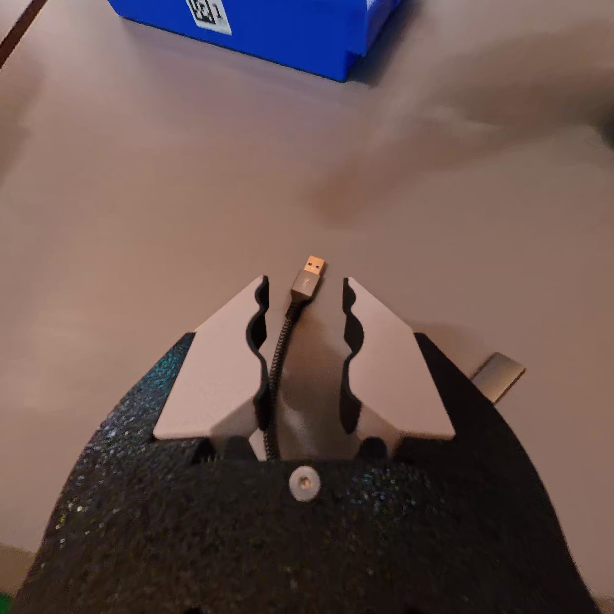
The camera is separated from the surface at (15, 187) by 23 cm.
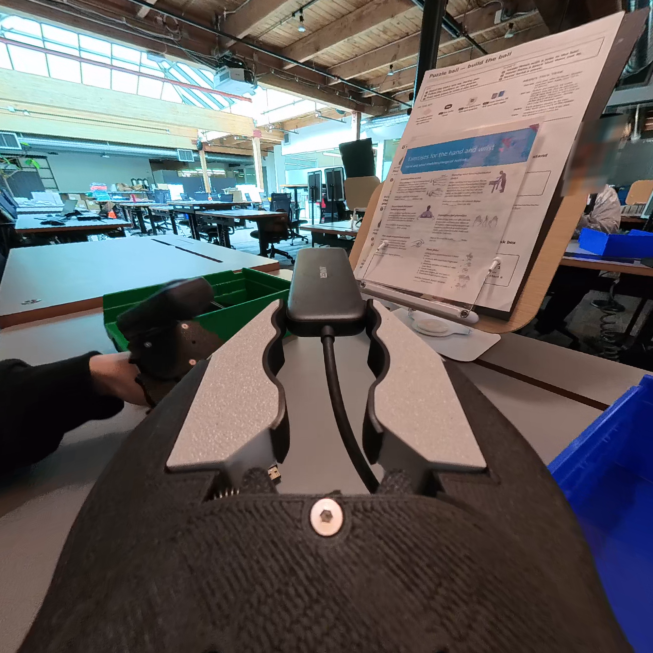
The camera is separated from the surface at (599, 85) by 36 cm.
